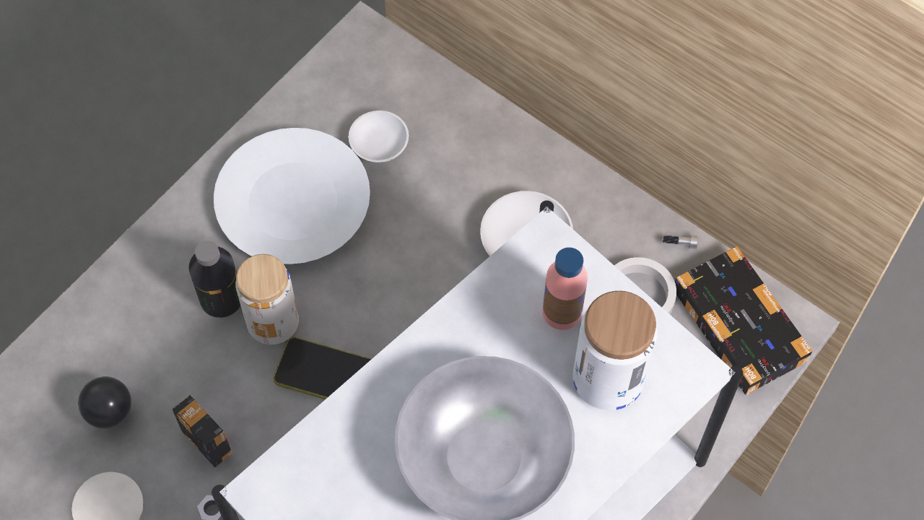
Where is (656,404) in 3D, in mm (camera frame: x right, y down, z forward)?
(215, 160, 1721)

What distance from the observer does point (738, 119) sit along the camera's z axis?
2.02 m

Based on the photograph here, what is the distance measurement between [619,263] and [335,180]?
413 millimetres

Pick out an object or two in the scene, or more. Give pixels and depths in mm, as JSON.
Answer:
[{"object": "bottle", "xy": [565, 289], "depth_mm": 1677}, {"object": "jar", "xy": [267, 299], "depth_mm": 1949}]

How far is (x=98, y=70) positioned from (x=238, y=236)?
1.32 metres

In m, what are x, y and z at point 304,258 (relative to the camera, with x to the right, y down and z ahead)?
(-0.212, -0.001, 2.105)

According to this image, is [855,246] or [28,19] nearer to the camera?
[855,246]

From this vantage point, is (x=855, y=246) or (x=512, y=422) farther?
(x=855, y=246)

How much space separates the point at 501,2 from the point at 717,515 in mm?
1145

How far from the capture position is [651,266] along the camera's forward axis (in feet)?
6.88

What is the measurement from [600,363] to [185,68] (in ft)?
6.28

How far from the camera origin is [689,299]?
6.784ft

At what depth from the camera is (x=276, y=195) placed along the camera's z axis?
7.115ft

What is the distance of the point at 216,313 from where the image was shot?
207.5 centimetres

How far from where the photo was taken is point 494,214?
213.8 cm

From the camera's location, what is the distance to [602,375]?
1.63m

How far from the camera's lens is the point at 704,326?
2.06 metres

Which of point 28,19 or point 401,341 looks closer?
point 401,341
